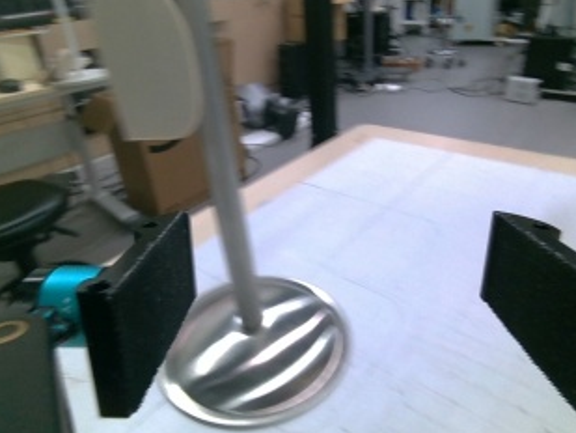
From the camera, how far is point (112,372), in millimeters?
71 mm
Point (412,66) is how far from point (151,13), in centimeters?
414.7 cm
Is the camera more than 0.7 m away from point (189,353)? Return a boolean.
false
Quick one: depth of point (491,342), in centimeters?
29.3 cm
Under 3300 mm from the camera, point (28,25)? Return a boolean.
true
